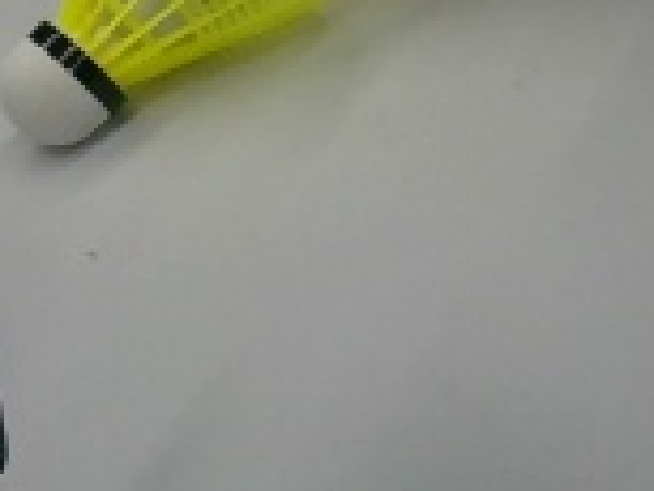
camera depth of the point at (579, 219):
18 centimeters
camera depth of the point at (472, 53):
23 centimeters
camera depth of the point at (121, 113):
25 centimeters
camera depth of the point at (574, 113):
21 centimeters
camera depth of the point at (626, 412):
15 centimeters
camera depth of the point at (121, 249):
21 centimeters
